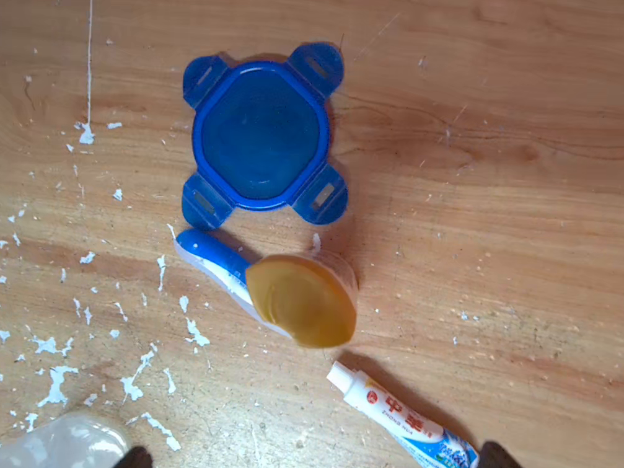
**Question:** Can you tell how far the small tube located at (404, 426) is from the camera? A rough figure will do.
**Answer:** Around 23cm

**Question:** Looking at this photo, what's the depth of the surface at (219, 234)? A rough figure will do.
**Answer:** Around 26cm

**Question:** Length of the straight line joining the small tube located at (404, 426) and the surface at (308, 144)? A rough figure will do.
**Answer:** Around 16cm

**Question:** is the surface at (308, 144) further away than 10cm from cam
Answer yes or no.
**Answer:** Yes

